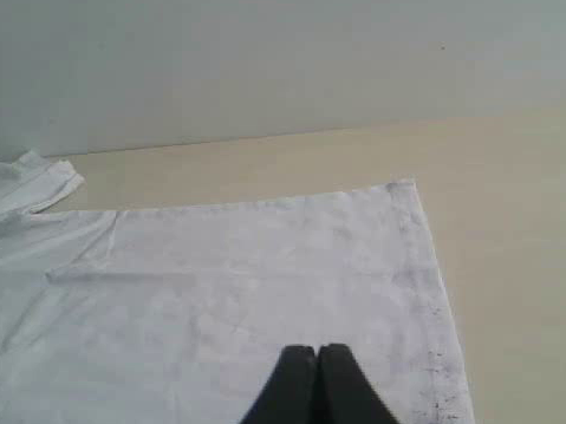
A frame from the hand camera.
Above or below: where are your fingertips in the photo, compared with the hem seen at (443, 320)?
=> below
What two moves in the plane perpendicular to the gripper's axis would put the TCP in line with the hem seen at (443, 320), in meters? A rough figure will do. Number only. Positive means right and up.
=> 0.09, -0.12
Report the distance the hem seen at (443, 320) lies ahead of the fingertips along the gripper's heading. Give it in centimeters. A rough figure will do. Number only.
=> 24
